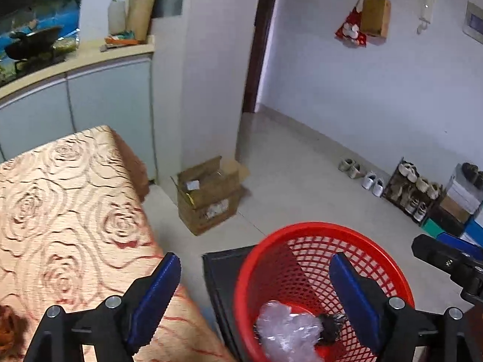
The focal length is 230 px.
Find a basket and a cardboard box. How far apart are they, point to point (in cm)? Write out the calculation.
Basket: at (285, 268), depth ≈ 30.0 cm
Cardboard box: at (206, 206), depth ≈ 98.3 cm
Offset across the image ≈ 25.1 cm
Depth offset = 98.3 - 30.0 = 68.3 cm
Total distance = √(offset across the image² + depth offset²) = √(25.1² + 68.3²) = 72.8 cm
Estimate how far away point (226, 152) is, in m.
1.12
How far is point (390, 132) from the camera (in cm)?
149.8
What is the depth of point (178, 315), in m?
0.16
